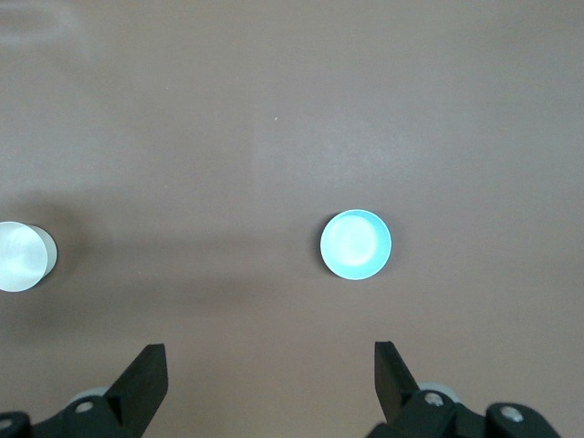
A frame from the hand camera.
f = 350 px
As far as I can tell, pixel column 453, row 271 is 647 mm from the camera.
The z-distance from the camera to pixel column 450, row 287 is 650 mm.
In camera coordinates, pixel column 252, row 80 has a depth of 613 mm.
From where the picture was taken, pixel column 137, row 75 is about 611 mm away.
The range from the camera to pixel column 426, row 82 is 613 mm.
The vector from pixel column 453, row 271 to pixel column 252, row 80 has a length of 499 mm.
